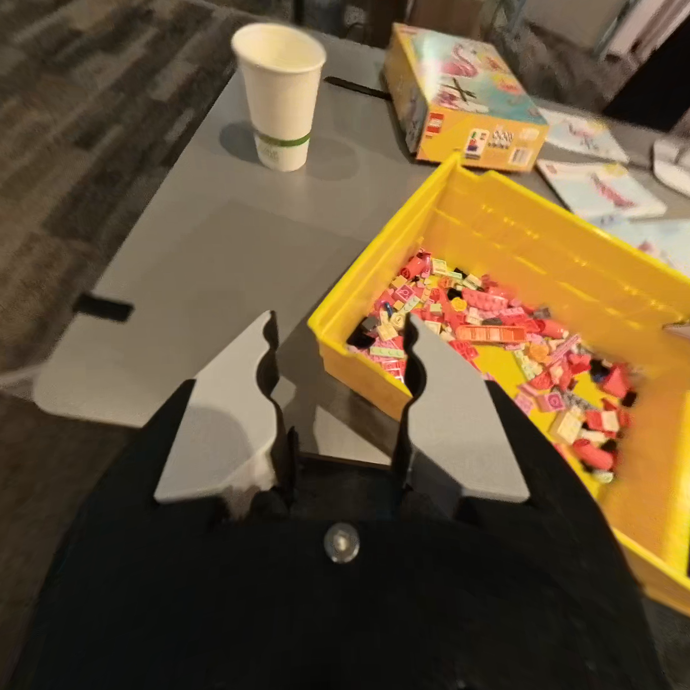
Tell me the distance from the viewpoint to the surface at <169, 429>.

7.5 cm

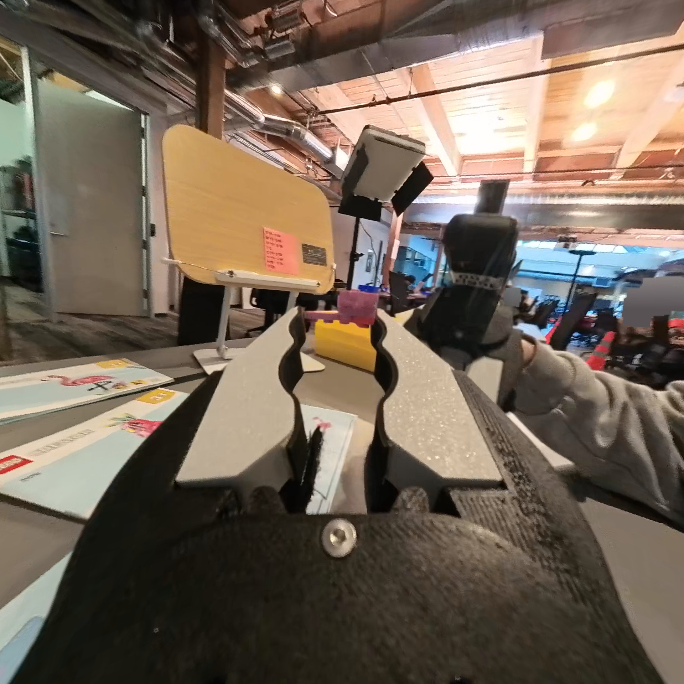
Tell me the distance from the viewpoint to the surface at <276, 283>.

52.0 cm

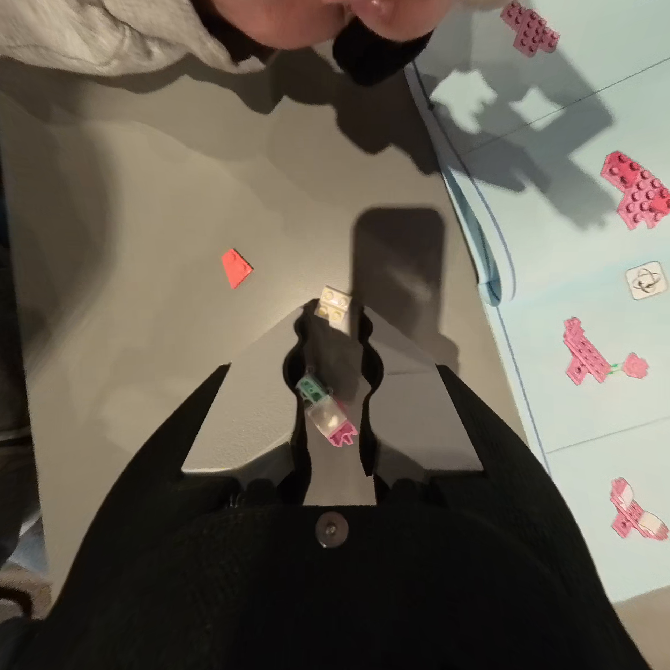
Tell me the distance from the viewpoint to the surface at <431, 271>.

15.0 cm

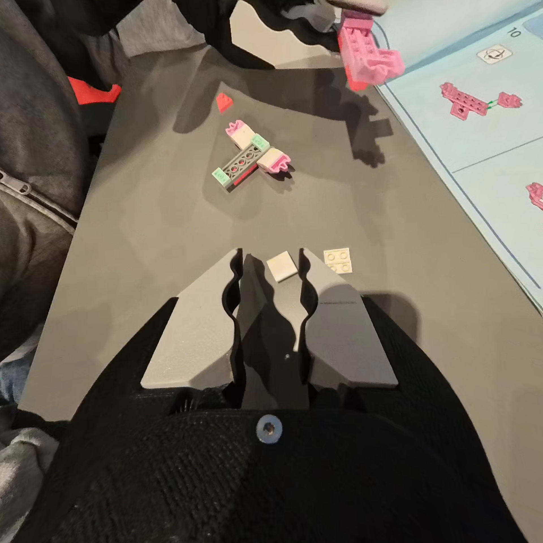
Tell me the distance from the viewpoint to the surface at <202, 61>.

24.3 cm

